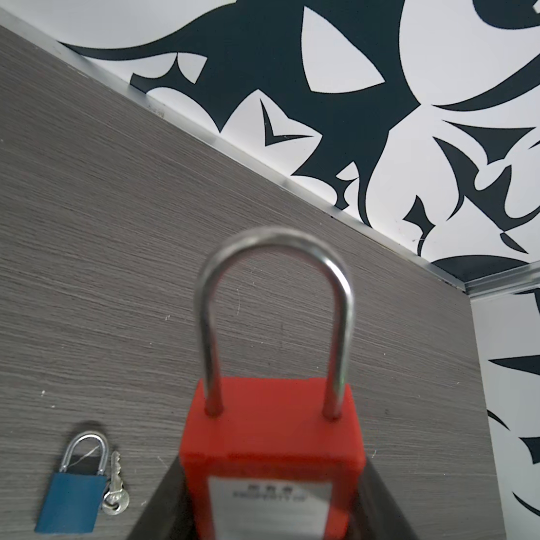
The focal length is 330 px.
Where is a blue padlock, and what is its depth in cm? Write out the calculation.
Pixel: (75, 492)
Edges: (52, 477), (103, 494)
Apparent span = sqrt((103 - 52)^2 + (494 - 477)^2) = 54 px
Actual span ≈ 3.8 cm
Distance = focal length * actual span / apparent span = 330 * 3.8 / 54 = 23.2 cm
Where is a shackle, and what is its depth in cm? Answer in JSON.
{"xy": [276, 244], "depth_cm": 5.8}
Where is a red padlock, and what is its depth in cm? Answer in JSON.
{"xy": [272, 453], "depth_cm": 6.9}
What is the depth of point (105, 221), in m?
0.32
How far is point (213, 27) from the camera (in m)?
0.34
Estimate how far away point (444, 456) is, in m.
0.52
